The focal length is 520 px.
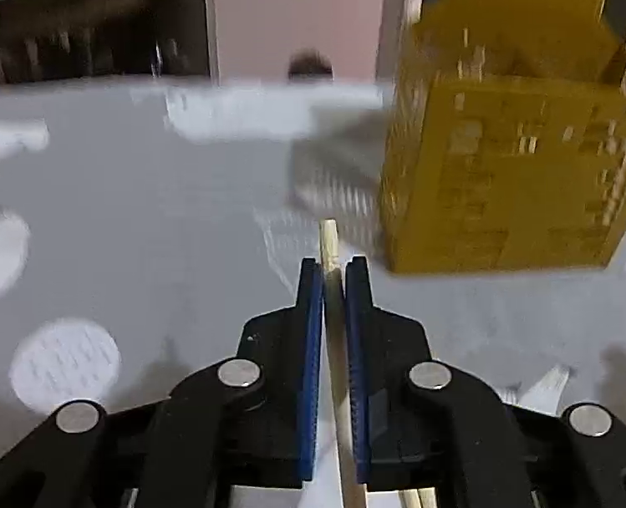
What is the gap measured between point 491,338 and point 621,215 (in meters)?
0.11

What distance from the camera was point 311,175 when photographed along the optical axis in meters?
0.36

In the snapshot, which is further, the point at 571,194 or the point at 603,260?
the point at 603,260

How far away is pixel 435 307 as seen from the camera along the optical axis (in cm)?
28.8

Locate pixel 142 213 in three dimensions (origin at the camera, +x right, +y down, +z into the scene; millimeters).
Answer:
(-111, -23, 324)

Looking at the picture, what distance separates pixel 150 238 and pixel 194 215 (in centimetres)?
3.3

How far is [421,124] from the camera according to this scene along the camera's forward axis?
23.1cm

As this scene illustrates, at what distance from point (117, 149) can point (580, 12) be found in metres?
0.34

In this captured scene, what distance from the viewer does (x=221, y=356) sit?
26.2cm

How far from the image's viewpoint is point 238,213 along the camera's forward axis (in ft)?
1.08

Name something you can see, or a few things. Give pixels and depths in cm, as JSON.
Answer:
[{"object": "tabletop", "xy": [82, 200], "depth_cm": 32.9}, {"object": "utensil holder", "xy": [525, 149], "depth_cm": 23.9}]

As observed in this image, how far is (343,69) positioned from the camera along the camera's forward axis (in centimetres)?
138.4

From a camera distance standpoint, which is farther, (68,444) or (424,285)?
(424,285)

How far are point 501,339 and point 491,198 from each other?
0.08 m

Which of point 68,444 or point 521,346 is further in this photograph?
point 521,346

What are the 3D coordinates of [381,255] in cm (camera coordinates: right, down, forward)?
(4.1, 0.1, 31.3)

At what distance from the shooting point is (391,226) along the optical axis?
0.30m

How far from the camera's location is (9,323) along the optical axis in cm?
25.9
